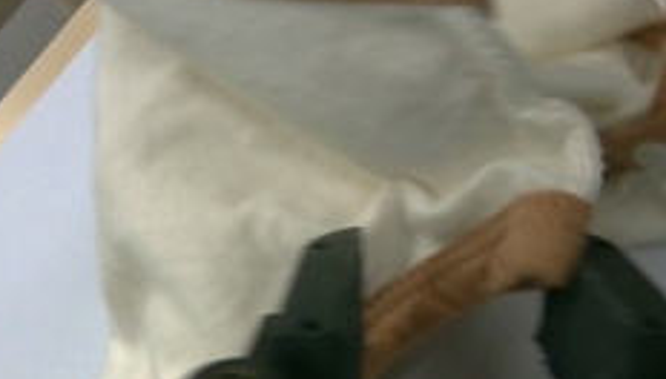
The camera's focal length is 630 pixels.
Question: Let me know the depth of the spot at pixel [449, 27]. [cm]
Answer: About 9.8 centimetres.

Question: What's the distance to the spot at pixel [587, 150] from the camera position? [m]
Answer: Somewhere near 0.097 metres.

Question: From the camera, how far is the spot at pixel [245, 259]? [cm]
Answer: Approximately 14.1 centimetres.

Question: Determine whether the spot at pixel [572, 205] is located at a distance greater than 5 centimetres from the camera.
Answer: Yes.

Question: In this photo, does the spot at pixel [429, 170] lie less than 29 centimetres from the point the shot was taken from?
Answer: Yes.

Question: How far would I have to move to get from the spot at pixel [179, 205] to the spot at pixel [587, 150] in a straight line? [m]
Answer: I get 0.093 metres.

